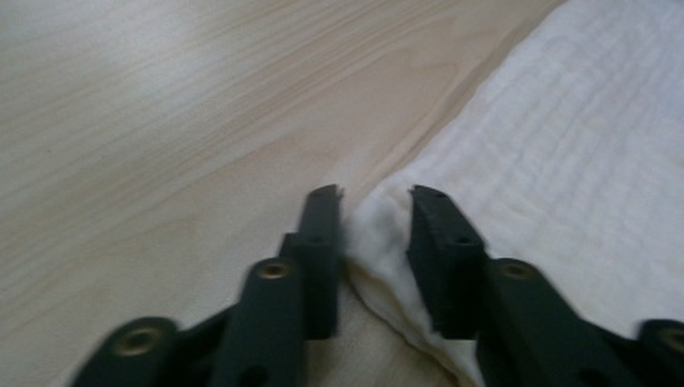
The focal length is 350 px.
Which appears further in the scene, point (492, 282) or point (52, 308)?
point (52, 308)

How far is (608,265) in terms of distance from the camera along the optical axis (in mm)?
101

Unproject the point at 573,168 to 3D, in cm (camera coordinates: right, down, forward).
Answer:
(8.4, -0.9, 12.7)

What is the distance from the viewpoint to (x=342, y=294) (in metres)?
0.091

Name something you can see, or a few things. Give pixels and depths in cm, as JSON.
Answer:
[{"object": "cloth", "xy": [565, 162], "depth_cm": 12.9}]

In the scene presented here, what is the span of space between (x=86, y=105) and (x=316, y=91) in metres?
0.087

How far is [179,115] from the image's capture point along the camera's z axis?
0.132 m

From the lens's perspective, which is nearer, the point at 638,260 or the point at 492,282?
the point at 492,282

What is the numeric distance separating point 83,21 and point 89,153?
0.242 feet

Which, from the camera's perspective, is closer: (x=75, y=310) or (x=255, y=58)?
(x=75, y=310)

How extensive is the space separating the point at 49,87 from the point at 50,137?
0.025 meters

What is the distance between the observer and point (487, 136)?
0.128 m

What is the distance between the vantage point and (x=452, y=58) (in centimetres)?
16.7

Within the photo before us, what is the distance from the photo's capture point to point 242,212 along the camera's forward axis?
0.381ft

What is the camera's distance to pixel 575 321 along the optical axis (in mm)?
56

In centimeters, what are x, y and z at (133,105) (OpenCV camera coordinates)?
(-7.9, -3.3, 13.2)

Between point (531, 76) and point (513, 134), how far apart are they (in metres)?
0.049

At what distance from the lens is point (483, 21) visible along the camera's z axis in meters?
0.185
